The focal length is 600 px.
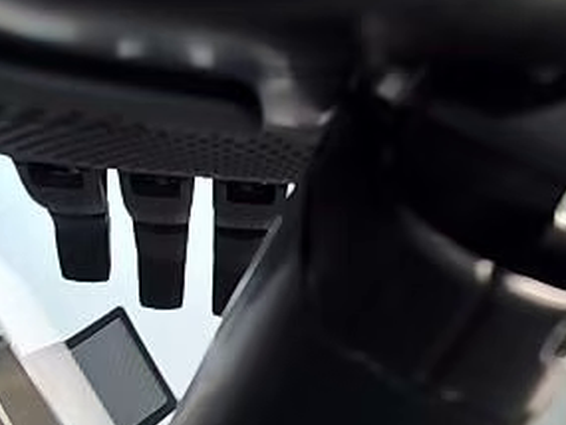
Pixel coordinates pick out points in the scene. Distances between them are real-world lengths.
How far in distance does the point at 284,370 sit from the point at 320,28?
0.03 m

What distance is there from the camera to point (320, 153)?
0.06m

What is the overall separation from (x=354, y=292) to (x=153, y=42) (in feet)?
0.09

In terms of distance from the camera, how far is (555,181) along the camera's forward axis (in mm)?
59

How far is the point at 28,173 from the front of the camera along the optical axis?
4.45 inches

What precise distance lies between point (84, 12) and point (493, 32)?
3.3 centimetres

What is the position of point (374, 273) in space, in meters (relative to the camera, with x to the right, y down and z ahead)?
(0.008, 0.006, 0.054)

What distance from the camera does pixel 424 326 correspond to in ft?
0.17

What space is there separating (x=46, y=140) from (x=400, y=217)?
4.5 cm

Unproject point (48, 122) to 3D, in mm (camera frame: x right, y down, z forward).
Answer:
(-26, -10, 68)

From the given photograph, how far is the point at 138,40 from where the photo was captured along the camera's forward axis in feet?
0.17

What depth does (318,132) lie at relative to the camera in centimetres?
6.4

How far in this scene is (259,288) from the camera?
0.06m

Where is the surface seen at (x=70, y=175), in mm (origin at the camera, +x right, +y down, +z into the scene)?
(-40, -7, 114)

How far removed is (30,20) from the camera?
0.172 feet

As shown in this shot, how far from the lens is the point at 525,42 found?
5.3 cm

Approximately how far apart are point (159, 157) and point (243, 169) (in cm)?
1.1

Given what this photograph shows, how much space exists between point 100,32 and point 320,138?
23 mm
